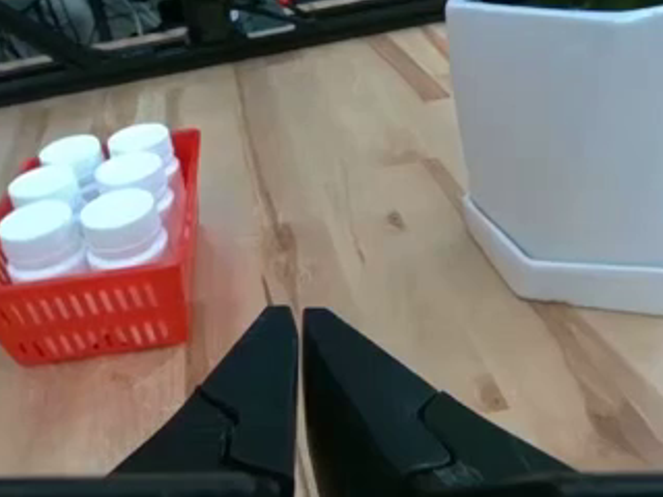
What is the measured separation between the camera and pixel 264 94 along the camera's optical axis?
60.8cm

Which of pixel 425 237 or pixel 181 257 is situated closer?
pixel 181 257

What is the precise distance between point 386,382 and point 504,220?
27.1 cm

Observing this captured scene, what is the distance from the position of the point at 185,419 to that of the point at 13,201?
0.980 feet

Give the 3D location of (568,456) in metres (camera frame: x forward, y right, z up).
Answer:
(0.261, 0.086, -0.076)

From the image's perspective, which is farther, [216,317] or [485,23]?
[216,317]

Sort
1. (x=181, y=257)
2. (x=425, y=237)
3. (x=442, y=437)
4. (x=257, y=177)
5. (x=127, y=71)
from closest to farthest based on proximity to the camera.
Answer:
(x=442, y=437), (x=181, y=257), (x=425, y=237), (x=257, y=177), (x=127, y=71)

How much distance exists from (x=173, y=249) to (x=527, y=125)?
167 mm

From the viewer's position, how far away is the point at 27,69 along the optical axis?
0.709 meters

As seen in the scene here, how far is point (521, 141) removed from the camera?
300mm

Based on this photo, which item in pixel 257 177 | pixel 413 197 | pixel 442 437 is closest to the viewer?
pixel 442 437

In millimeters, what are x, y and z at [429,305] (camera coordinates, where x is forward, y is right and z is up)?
(340, 47, -28)

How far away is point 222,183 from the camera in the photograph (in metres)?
0.473

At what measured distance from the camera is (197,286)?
0.373 meters

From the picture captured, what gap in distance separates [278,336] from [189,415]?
0.080 feet

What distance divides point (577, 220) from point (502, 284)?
0.189 feet

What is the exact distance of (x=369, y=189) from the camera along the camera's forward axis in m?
0.441

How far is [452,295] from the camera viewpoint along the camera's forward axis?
13.55 inches

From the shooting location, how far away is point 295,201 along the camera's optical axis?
17.28 inches

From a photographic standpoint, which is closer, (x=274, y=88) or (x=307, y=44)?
(x=274, y=88)

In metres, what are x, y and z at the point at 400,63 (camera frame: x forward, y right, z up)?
(0.630, 0.063, 0.172)

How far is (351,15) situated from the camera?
2.368 feet

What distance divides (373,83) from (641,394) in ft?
1.248
